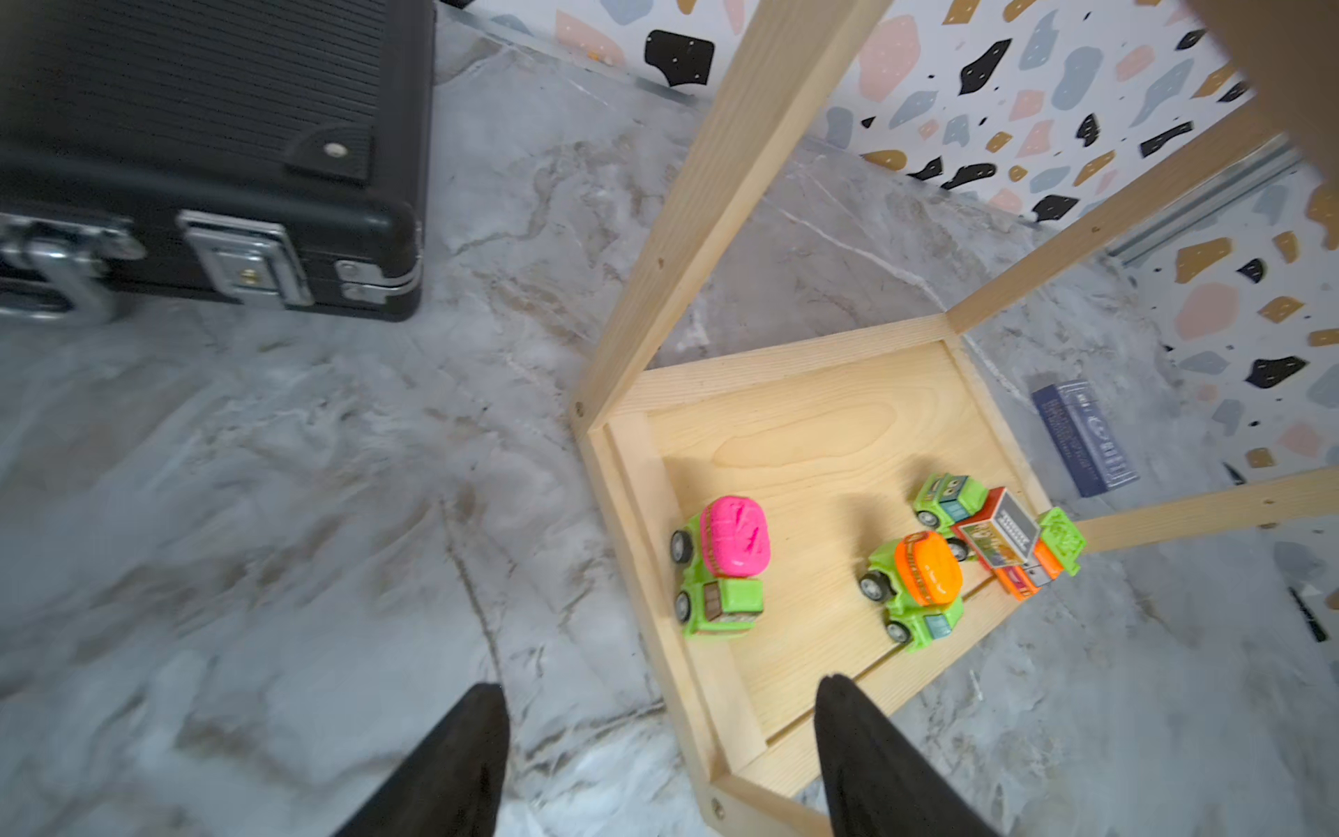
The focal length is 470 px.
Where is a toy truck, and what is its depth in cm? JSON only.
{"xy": [722, 545], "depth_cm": 17.8}
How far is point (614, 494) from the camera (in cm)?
20.6
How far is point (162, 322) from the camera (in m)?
0.179
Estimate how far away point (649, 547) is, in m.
0.200
